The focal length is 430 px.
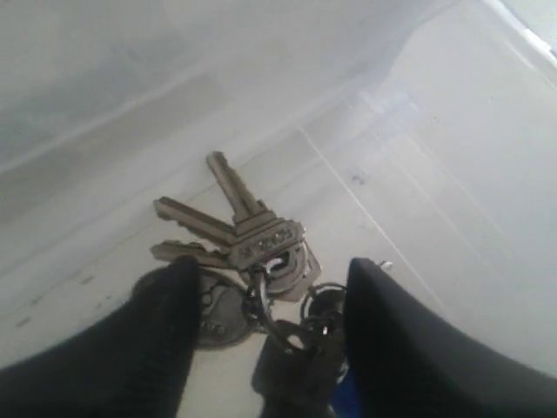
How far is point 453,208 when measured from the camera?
0.250 meters

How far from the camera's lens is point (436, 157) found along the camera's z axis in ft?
0.865

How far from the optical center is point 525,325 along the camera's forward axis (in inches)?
8.99

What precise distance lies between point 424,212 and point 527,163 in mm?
85

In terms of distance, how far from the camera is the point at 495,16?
325 mm

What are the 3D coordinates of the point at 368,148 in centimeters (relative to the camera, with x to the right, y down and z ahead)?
(5.5, -2.5, 25.7)

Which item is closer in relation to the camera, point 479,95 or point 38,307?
point 38,307

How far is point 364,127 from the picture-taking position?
0.262m

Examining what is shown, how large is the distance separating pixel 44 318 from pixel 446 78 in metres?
0.276

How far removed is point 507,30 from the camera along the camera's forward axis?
12.61 inches

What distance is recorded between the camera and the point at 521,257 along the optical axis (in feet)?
0.805

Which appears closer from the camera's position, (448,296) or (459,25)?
(448,296)

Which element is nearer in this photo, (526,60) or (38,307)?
(38,307)

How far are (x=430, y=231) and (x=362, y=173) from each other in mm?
49

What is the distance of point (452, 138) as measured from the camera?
27.2 cm

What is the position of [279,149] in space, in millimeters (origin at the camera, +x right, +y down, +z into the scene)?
(2, -23, 246)

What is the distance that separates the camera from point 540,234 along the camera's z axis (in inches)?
9.98

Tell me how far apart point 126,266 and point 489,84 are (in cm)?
26.0

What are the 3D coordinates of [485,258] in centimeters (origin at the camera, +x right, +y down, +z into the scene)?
(11.6, 3.8, 24.1)

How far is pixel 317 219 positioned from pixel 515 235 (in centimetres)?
11.8

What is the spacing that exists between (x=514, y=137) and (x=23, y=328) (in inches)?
11.72
